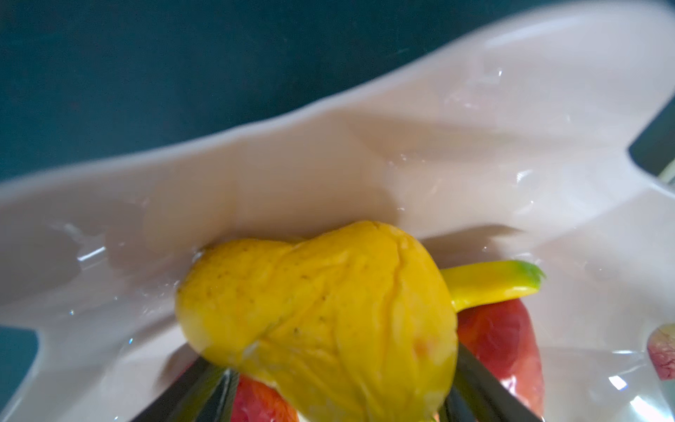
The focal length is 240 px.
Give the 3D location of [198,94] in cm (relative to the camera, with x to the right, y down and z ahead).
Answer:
(-4.9, -3.8, 8.6)

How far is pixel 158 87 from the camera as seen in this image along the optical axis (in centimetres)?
8.4

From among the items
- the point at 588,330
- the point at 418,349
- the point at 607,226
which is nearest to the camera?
the point at 418,349

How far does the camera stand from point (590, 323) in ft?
0.349

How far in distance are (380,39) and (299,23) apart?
1.11 inches

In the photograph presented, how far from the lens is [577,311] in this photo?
0.351 ft

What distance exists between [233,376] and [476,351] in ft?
0.307

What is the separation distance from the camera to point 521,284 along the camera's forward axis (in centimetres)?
8.8

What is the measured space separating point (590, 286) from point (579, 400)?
0.209 ft

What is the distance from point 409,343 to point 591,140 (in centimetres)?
7.6

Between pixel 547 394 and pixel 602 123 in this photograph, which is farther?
pixel 547 394

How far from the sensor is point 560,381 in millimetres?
121

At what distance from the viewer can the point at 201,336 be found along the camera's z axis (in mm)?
68

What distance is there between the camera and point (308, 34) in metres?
0.082

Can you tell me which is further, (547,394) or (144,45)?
(547,394)

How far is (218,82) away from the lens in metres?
0.085

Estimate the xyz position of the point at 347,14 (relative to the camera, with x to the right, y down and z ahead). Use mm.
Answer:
(5, -61, 80)
